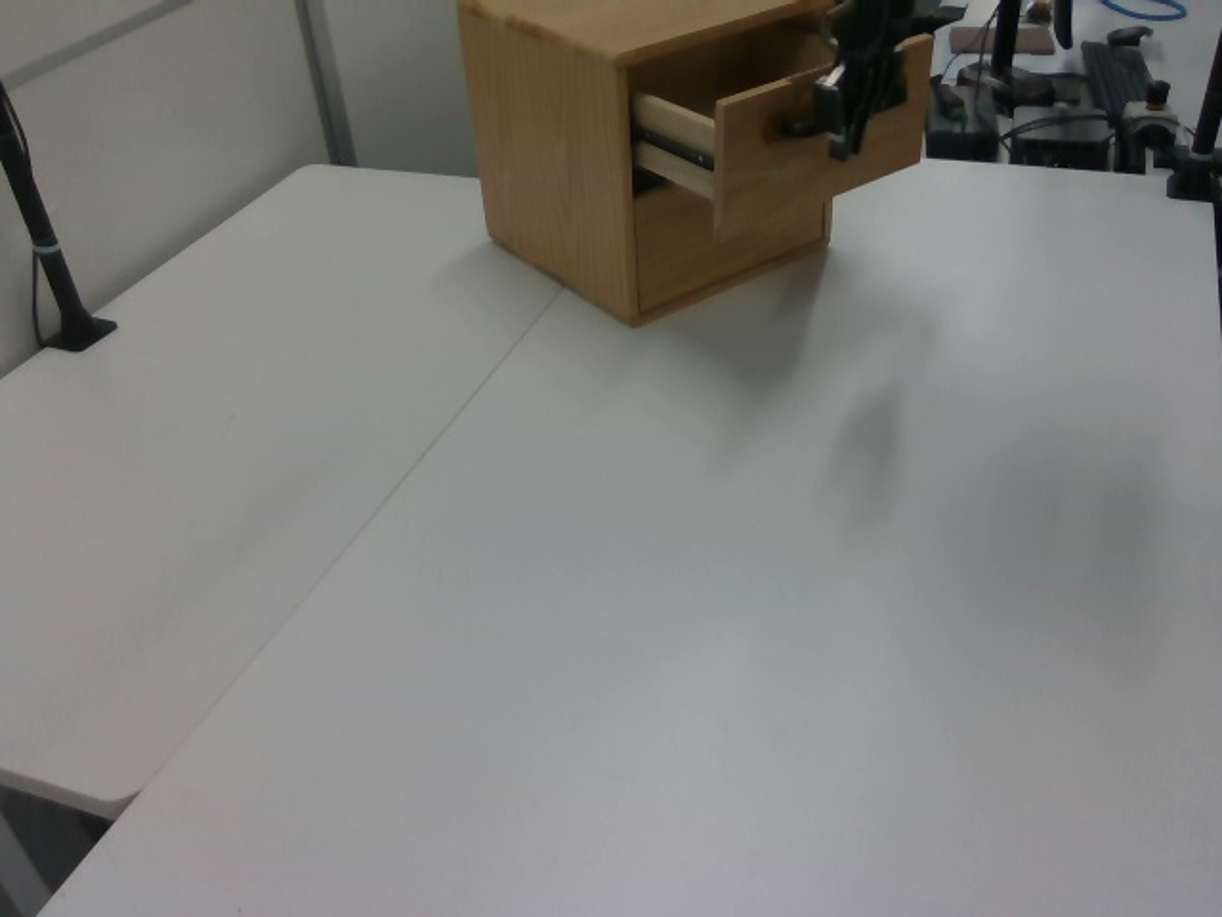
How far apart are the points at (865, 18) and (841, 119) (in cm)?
10.0
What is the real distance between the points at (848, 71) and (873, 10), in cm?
6.2
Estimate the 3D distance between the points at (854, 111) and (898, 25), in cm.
9.6
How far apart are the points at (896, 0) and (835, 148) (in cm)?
16.0
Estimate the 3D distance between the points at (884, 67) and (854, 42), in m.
0.06
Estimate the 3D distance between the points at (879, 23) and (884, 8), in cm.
1.5
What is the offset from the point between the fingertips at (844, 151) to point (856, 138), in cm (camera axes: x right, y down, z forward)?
1.1, -1.3, -0.5
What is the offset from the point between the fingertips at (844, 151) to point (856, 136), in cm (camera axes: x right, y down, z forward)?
1.1, -1.4, -0.6
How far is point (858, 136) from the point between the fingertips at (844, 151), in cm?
2.0
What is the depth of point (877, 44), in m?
1.10
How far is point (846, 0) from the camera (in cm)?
108.7
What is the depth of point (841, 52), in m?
1.12
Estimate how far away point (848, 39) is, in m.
1.10
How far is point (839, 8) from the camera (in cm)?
110.0
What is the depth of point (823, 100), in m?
1.13
